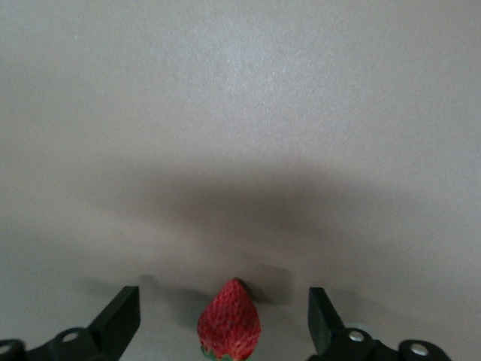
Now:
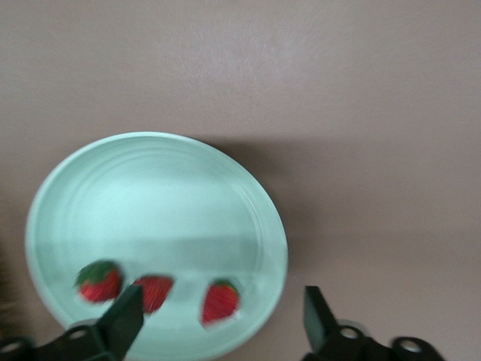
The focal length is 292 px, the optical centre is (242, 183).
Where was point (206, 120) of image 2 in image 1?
out of view
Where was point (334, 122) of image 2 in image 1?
out of view
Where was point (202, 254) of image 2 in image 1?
out of view
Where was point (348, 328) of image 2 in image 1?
on the gripper
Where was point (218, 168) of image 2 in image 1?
out of view
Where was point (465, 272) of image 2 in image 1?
[73, 291]
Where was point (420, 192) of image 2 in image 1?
[12, 136]
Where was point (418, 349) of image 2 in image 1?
on the gripper
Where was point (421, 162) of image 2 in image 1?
[15, 87]
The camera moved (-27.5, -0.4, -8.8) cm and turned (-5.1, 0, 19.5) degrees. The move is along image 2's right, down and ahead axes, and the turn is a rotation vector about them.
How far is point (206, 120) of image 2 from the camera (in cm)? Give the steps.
Match in image 1: out of view, so can't triangulate
Estimated depth ≈ 22.6 cm
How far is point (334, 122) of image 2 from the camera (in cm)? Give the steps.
Match in image 1: out of view, so can't triangulate
Estimated depth ≈ 22.6 cm
